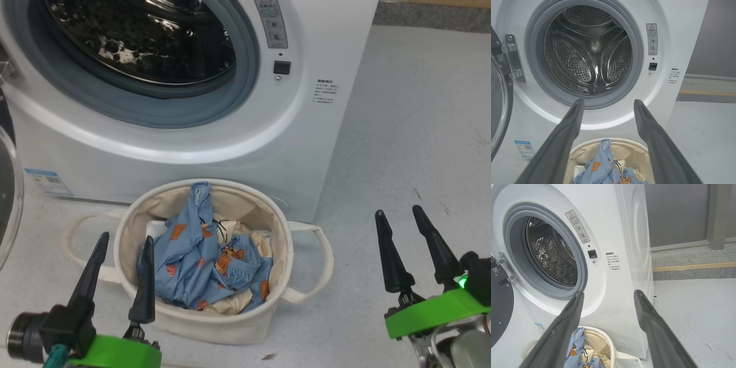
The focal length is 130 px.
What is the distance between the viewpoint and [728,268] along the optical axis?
0.836 meters

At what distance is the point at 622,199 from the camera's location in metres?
0.268

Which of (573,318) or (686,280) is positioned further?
(686,280)

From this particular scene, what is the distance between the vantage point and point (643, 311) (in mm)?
85

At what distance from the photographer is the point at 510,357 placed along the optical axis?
68.1 centimetres

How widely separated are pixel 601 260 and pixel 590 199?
147mm

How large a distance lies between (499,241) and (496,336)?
364 millimetres

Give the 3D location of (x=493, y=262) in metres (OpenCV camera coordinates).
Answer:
(-0.455, -0.052, 0.445)

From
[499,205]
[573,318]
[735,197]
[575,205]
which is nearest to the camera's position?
[573,318]

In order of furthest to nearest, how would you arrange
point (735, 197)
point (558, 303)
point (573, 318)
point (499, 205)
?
point (735, 197)
point (558, 303)
point (499, 205)
point (573, 318)

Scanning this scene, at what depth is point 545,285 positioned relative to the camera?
21.07 inches

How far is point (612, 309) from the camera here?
404mm

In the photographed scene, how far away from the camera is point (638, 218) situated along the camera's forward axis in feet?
1.372

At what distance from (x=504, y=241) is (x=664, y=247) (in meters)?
1.160

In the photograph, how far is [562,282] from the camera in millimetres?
565

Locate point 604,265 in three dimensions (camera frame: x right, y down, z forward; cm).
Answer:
(-2.5, -2.7, 32.6)

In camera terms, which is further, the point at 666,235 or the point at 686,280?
the point at 666,235

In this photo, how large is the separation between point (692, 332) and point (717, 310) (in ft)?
0.682

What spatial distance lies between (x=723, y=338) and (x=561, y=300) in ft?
2.319

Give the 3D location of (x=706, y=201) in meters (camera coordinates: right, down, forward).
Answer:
(0.726, -0.578, 0.976)

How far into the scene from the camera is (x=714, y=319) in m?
0.622

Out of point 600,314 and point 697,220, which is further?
point 697,220

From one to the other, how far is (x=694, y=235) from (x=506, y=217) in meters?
1.294
